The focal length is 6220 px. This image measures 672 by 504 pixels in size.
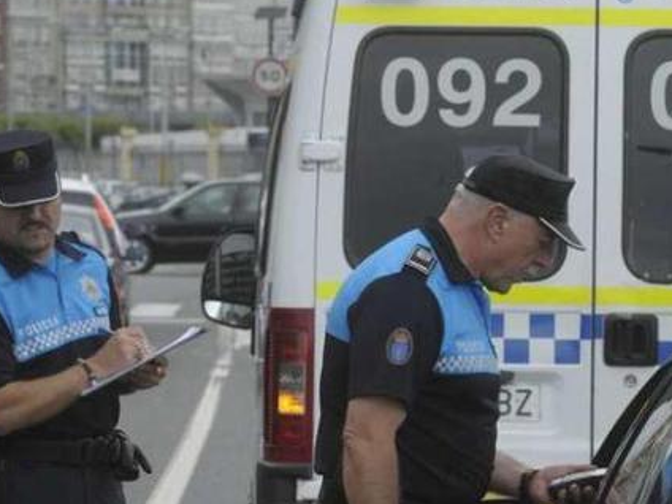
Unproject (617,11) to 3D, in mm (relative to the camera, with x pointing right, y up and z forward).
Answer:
(769, 656, 17003)

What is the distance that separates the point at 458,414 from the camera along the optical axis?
488 inches

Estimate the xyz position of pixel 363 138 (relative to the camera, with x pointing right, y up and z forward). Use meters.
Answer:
(0.07, 0.30, 16.72)

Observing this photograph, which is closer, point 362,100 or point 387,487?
point 387,487

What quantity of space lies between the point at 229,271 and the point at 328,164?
3759 mm

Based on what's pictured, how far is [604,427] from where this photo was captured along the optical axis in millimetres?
16953

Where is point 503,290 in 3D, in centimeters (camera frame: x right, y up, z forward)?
(33, -8, 1220)

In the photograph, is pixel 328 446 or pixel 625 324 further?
pixel 625 324

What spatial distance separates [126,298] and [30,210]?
118 feet

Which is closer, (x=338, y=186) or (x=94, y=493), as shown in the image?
(x=94, y=493)

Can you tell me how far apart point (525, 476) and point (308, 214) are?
11.9 feet

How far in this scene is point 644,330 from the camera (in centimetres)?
1686

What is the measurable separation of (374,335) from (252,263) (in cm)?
851

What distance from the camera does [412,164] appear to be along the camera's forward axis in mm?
16767

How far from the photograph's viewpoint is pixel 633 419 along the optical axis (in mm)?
13274

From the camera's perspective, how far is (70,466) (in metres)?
13.1

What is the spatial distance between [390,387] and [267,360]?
4.84 metres

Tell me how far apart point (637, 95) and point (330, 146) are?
0.94m

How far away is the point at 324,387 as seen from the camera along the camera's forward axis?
12.5m

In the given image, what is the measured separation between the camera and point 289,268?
54.4 ft

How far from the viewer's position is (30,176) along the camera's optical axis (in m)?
13.0
